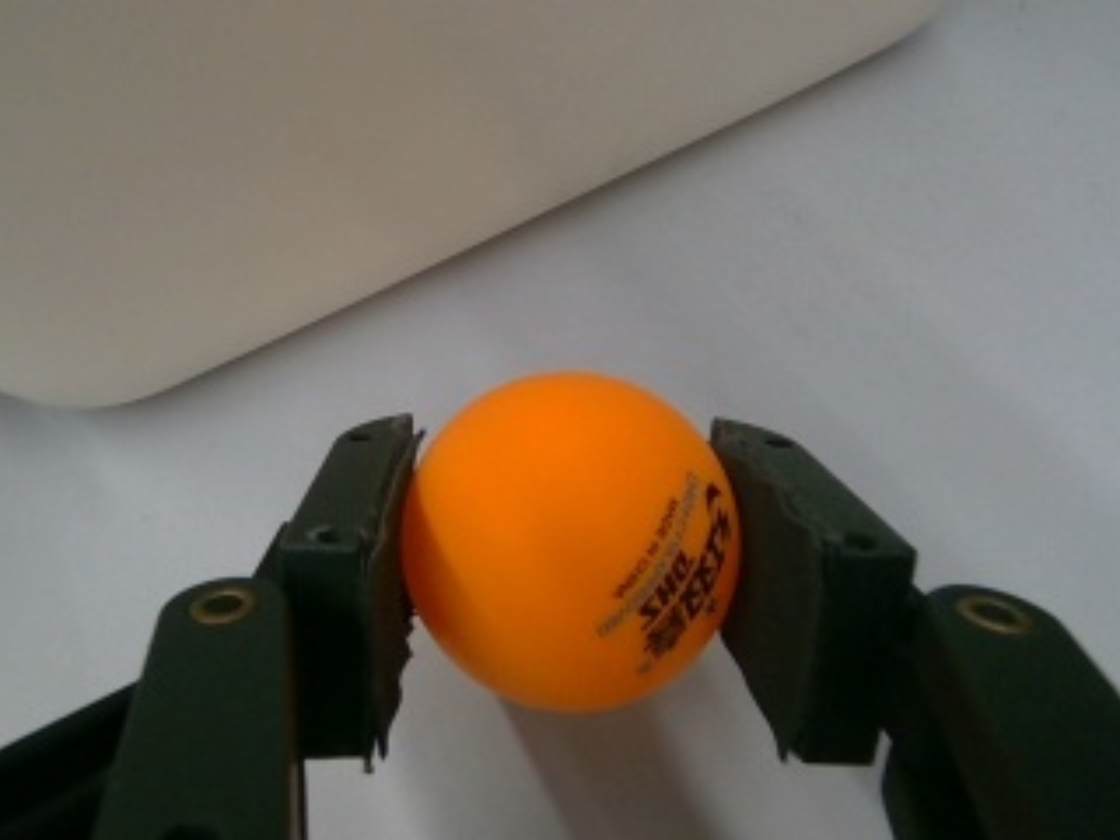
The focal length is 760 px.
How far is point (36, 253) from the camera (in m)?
0.116
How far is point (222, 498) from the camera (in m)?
0.146
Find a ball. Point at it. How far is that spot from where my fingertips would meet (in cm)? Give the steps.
Where the fingertips would meet: at (545, 464), depth ~ 11.2 cm
Ball: at (572, 516), depth ~ 6.5 cm
Ahead = object depth - fingertip depth = 6.5 - 11.2 = -4.7 cm
Right of the fingertips ~ -0.1 cm
Down from the fingertips ~ 0.2 cm
Distance = sqrt(ahead**2 + right**2 + down**2) = sqrt((-4.7)**2 + (-0.1)**2 + 0.2**2) = 4.7 cm
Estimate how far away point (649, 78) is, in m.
0.144
